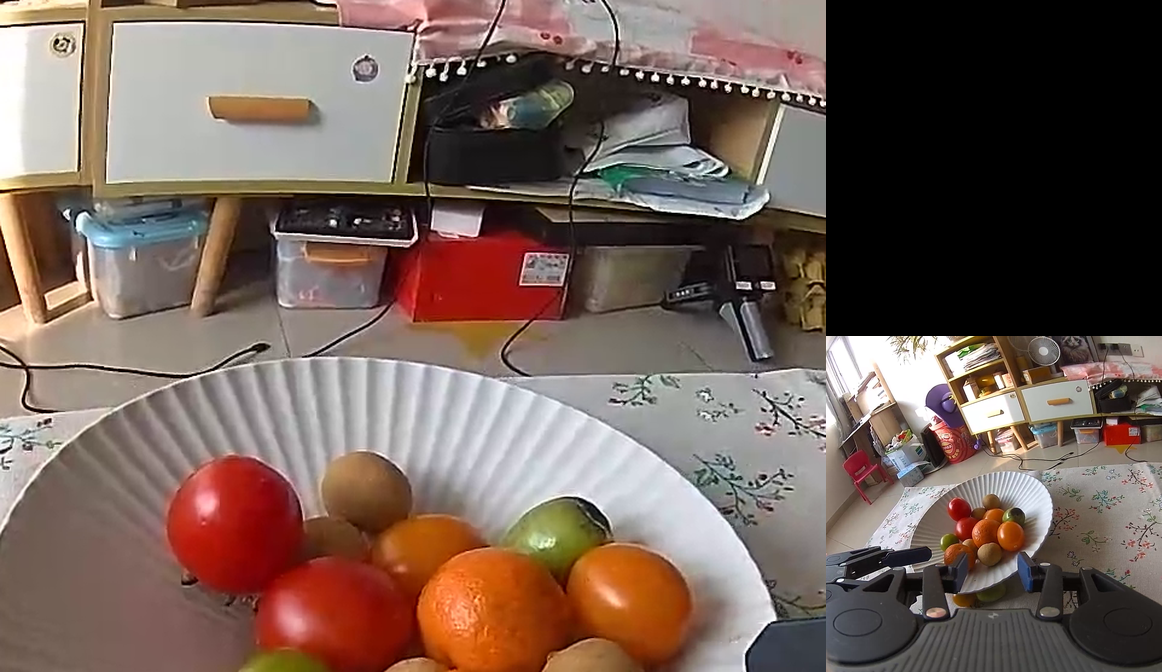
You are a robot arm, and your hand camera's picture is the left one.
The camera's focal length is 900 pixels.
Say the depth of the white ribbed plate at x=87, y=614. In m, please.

The white ribbed plate at x=87, y=614 sits about 0.212 m away.

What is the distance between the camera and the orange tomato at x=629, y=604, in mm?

Roughly 214 mm from the viewpoint.

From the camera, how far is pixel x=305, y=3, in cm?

About 108.9 cm.

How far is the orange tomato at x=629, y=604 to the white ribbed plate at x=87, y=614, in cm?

Just about 13.9 cm.

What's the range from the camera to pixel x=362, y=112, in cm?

About 108.3 cm from the camera.

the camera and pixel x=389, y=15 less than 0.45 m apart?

No.

